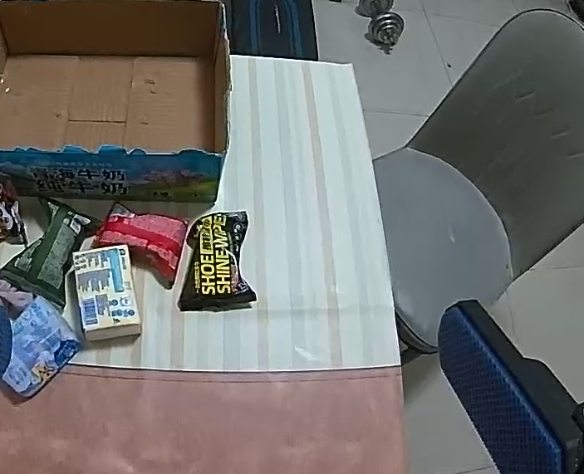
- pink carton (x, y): Pink carton not visible.
- pixel of the grey chair: x=503, y=158
- camera depth of the spot at x=326, y=31 (mm): 1722
